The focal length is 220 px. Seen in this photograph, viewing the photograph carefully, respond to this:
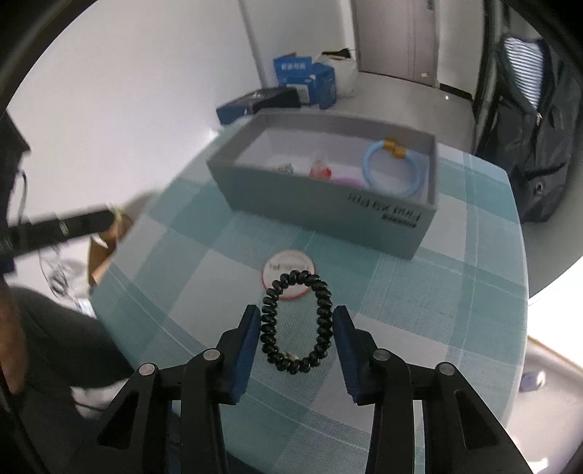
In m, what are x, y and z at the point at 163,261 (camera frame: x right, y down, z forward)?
(-0.140, 0.009, 0.204)

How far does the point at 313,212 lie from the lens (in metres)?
0.170

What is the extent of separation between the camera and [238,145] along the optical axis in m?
0.199

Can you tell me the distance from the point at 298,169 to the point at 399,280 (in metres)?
0.155

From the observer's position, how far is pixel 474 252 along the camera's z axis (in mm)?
153

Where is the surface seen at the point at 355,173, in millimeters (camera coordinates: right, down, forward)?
(60, -82, 218)

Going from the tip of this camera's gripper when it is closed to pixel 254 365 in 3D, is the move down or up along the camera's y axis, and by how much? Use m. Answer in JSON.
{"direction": "down", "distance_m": 0.043}

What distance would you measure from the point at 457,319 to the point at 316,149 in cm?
21.1

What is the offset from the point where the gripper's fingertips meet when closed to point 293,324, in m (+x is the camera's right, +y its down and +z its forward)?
(-0.004, 0.015, 0.026)

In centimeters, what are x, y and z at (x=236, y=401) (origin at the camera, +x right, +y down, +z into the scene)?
(-2.1, 5.2, 6.4)

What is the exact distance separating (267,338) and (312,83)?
1.353 meters

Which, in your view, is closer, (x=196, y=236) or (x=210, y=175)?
(x=196, y=236)

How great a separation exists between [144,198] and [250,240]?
3.006 ft

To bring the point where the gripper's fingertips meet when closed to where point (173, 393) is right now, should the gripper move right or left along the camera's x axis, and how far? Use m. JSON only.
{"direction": "left", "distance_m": 0.047}

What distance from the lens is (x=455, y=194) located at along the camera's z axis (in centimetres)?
18.9

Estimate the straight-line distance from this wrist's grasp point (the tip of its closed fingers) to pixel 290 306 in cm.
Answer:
3.4

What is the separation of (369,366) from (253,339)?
0.054 metres

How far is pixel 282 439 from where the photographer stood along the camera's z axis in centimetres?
11.1

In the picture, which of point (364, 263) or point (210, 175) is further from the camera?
point (210, 175)

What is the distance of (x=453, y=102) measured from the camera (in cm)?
122.8

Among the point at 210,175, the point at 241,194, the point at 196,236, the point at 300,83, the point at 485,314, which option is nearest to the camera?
the point at 485,314

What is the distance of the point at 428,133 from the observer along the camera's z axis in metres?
0.151

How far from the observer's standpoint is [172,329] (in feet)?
0.540

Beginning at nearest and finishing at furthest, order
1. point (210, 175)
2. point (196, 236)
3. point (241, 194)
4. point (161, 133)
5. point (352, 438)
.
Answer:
1. point (352, 438)
2. point (241, 194)
3. point (196, 236)
4. point (210, 175)
5. point (161, 133)

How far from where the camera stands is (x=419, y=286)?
0.496 feet

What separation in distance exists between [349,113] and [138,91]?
1146mm

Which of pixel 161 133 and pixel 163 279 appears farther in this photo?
pixel 161 133
